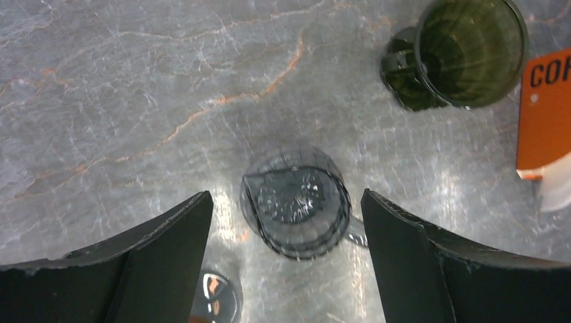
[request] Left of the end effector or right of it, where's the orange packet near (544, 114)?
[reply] right
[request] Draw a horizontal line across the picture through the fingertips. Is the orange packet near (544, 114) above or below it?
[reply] above
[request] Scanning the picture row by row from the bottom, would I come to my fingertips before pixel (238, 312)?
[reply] no
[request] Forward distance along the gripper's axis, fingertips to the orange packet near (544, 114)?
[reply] about 154 mm
